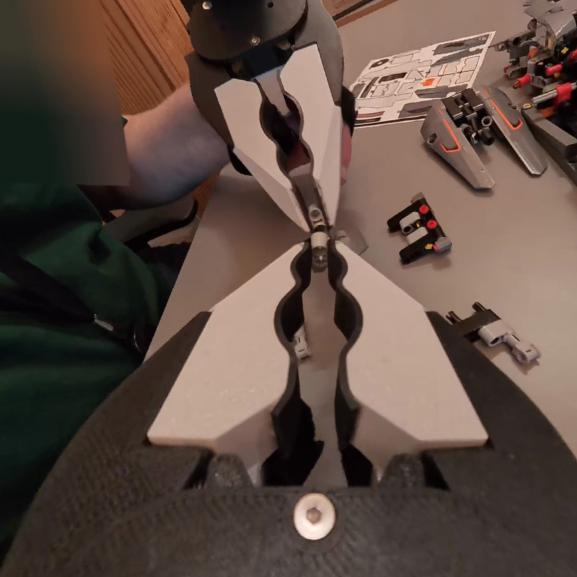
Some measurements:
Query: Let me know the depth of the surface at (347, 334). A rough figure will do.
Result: That's 11 cm.
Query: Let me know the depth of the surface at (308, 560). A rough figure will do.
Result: That's 5 cm.
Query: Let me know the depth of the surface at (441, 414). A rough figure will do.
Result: That's 7 cm.
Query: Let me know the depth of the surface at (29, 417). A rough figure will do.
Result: That's 24 cm.
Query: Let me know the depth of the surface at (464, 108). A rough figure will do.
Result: That's 26 cm.
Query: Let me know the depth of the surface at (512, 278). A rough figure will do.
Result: That's 18 cm.
